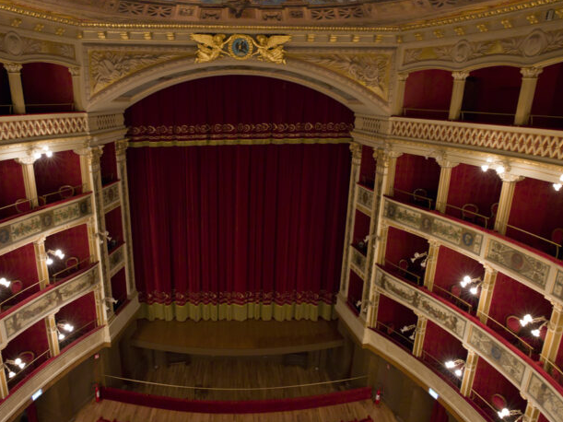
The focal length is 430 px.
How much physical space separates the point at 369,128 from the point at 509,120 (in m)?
3.52

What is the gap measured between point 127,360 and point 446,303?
10436 mm

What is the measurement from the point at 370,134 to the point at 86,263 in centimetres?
896

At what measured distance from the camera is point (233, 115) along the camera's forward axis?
13.9 metres

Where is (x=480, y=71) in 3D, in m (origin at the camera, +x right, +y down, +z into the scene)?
(5.13, -3.60, 11.57)

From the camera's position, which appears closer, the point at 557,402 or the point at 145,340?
the point at 557,402

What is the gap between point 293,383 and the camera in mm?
15252

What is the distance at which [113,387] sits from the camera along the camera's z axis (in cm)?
1387

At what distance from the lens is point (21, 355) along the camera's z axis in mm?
10785

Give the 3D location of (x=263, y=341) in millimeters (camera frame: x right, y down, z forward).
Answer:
(-637, 4437, 14521)

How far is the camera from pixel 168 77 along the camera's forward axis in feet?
41.4

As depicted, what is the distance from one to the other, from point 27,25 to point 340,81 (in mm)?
7592

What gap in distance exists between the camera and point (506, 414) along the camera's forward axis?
9486 millimetres

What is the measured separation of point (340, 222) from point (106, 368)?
29.7 ft

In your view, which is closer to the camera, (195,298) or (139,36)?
(139,36)

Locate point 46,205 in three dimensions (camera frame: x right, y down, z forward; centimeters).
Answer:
(-593, -15, 1062)

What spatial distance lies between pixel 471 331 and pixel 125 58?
35.6 feet

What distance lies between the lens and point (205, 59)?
11237 millimetres

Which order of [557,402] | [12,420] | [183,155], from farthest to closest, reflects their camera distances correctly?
[183,155] → [12,420] → [557,402]

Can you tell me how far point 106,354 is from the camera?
1321 cm

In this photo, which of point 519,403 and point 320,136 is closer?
point 519,403

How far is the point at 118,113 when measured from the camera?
1274 cm

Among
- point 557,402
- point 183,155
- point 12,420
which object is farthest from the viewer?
point 183,155
